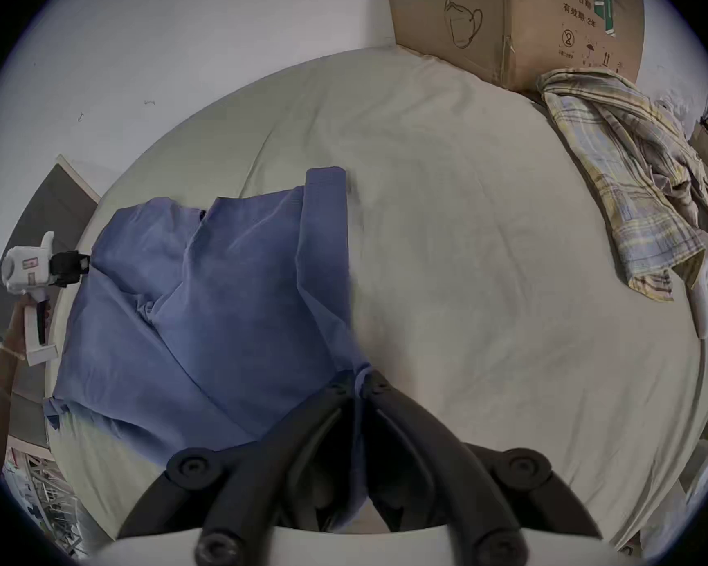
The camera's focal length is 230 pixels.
**Question:** For this image, determine the depth of the spot at pixel (225,278). (in mm) Roughly is fine. Tell me briefly.
**Answer:** Around 161 millimeters.

**Question:** Between the spot at pixel (355,194) and the spot at pixel (372,249), what's the distance (mm)? Roughly is fine. Tell me briefly.
**Answer:** ~54 millimeters

**Question:** What depth does the camera see the spot at pixel (563,279) at (mm)? Roughly is fine. Tell me briefly.
**Answer:** About 111 millimeters from the camera.

**Question:** How far do you reckon the spot at pixel (563,279) is from the spot at pixel (405,135) (mm)? Roughly is fine. Tell me briefly.
**Answer:** I'd say 191 millimeters.

**Question:** Any idea how far the spot at pixel (340,323) is from the spot at pixel (455,231) (mm)? Roughly is fine. Tell me briefly.
**Answer:** Close to 94 millimeters.

**Question:** which of the spot at pixel (355,194) and the spot at pixel (405,135) does the camera see from farther away
Tell me briefly.
**Answer:** The spot at pixel (405,135) lies farther out.

**Question:** Checking: how far is the spot at pixel (455,231) from my camera right now (mm)? Roughly is fine. Tell me briefly.
**Answer:** Roughly 141 millimeters from the viewpoint.

**Question:** Let me know the depth of the spot at pixel (340,323). (in mm) Roughly is fine. Tell me briefly.
**Answer:** It's roughly 129 millimeters from the lens.

